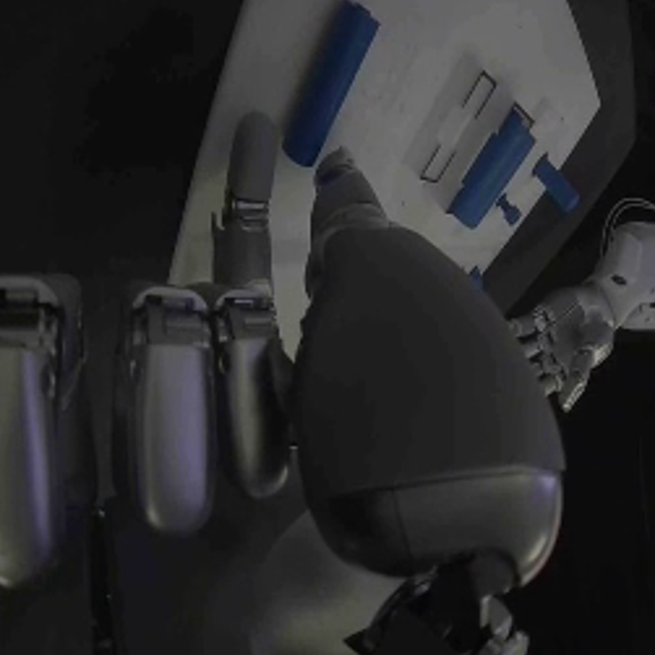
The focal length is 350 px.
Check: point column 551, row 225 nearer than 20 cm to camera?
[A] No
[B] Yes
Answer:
A
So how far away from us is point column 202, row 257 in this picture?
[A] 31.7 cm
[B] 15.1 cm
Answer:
B
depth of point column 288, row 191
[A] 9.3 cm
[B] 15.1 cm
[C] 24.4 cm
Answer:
B
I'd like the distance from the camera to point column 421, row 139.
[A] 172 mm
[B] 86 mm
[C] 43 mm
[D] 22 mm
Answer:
A
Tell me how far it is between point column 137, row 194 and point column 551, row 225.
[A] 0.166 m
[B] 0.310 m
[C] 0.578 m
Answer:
C
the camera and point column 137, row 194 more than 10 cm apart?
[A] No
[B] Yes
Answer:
B
